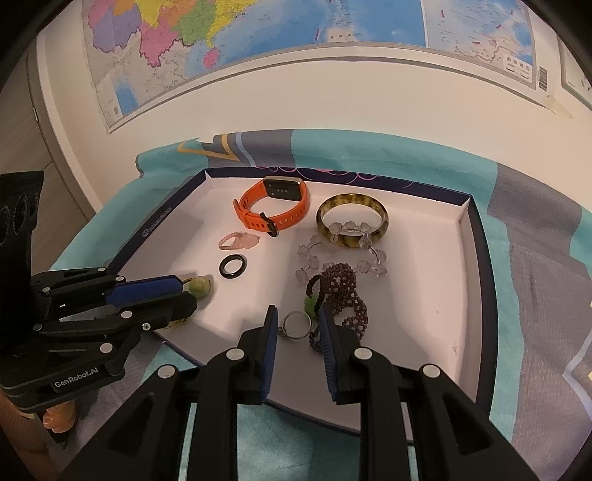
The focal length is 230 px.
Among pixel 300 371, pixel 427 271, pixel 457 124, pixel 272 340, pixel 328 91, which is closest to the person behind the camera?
pixel 272 340

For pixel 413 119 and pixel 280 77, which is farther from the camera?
pixel 280 77

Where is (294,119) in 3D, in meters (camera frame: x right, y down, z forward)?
(-0.004, -0.178, 0.256)

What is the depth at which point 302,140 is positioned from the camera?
0.256 metres

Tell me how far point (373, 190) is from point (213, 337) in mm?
178

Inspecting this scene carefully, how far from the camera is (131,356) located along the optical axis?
13.4 cm

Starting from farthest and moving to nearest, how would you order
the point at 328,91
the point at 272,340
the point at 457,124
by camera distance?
the point at 328,91 > the point at 457,124 > the point at 272,340

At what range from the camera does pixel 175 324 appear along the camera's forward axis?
0.488 feet

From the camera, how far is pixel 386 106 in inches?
7.76

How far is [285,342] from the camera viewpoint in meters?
0.132

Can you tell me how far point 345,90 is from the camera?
203 mm

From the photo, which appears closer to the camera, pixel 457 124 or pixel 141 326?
pixel 141 326

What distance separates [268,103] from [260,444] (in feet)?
1.135

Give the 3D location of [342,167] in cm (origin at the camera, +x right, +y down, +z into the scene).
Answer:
(5.5, -10.7, 25.5)

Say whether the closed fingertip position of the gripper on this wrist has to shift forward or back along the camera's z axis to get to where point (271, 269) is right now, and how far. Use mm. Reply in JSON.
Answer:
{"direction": "forward", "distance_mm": 41}

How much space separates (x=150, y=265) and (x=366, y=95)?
0.291m

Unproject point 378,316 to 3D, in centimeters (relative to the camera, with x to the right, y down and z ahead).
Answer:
(5.1, 3.8, 13.2)

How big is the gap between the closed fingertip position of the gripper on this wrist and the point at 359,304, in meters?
0.037

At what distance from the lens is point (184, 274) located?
181 millimetres

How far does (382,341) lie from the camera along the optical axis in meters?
0.121

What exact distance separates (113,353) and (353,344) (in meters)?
0.109

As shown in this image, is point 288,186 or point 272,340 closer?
point 272,340

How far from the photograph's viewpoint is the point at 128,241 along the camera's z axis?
0.601 ft

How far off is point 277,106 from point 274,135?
4.1 cm

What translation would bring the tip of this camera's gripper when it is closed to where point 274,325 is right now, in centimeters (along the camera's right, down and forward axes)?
(-1.2, -0.4, -2.6)

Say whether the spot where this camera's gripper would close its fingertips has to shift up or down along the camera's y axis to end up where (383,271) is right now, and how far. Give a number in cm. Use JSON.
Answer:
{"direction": "up", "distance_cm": 2.6}

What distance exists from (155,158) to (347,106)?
0.408 meters
